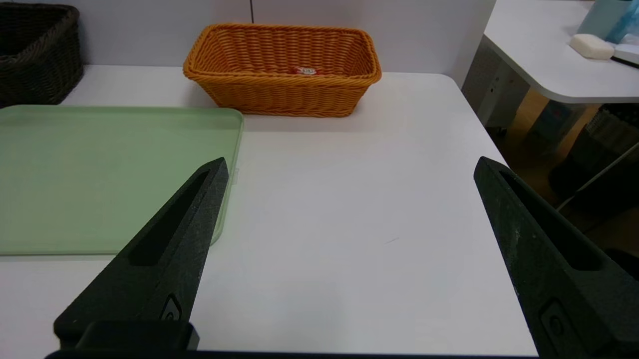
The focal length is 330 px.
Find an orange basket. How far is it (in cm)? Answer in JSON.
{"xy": [242, 58], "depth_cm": 60.6}
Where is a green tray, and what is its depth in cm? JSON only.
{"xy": [98, 162], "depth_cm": 43.6}
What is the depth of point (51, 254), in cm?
33.7
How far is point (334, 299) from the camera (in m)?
0.322
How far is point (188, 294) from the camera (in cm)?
8.4
